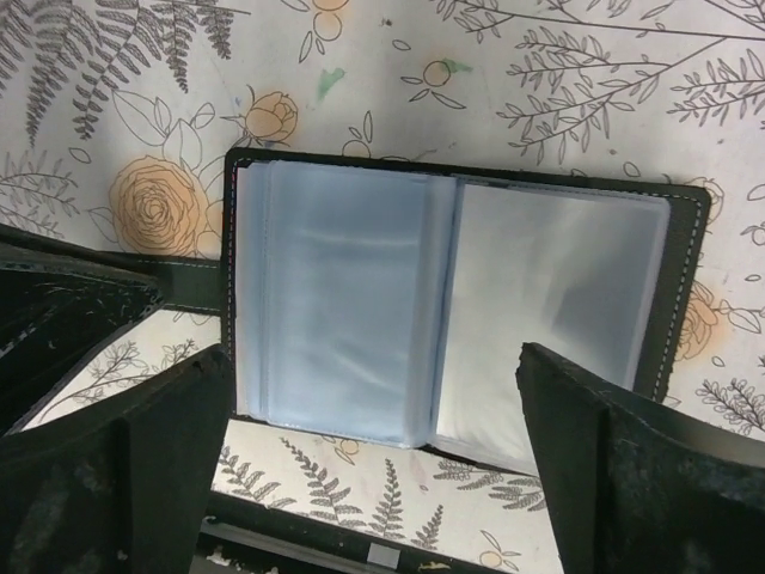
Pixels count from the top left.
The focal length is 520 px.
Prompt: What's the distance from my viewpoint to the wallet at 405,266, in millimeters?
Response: It's roughly 170 mm from the lens.

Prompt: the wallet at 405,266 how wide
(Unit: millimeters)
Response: The wallet at 405,266: about 101 mm.

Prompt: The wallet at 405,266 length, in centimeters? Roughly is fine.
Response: 16 cm, roughly.

